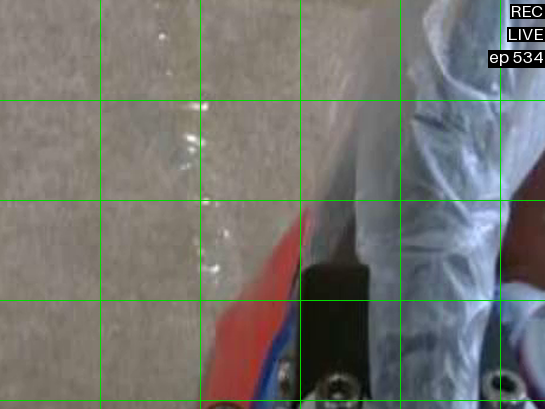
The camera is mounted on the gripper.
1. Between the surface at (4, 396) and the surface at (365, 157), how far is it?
approx. 419 mm
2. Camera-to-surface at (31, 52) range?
approx. 607 mm
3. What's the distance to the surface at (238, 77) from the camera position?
approx. 669 mm
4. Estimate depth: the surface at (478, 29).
approx. 121 mm
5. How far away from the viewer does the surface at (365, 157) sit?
approx. 122 mm
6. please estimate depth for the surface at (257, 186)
approx. 608 mm
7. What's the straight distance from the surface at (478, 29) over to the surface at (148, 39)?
approx. 576 mm
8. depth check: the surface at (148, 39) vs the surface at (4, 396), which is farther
the surface at (148, 39)
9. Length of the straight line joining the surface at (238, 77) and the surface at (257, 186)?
approx. 114 mm
